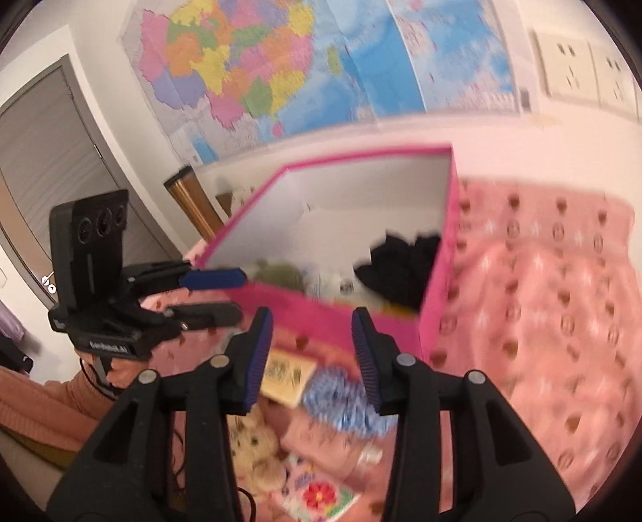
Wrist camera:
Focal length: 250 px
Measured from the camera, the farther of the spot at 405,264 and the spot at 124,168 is the spot at 124,168.
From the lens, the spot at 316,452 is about 158 millimeters away.
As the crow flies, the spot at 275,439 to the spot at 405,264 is 210 millimeters.
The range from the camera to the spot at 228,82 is 384 millimeters.
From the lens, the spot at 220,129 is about 501 millimeters away.
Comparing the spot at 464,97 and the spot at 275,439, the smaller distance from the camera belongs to the spot at 275,439.
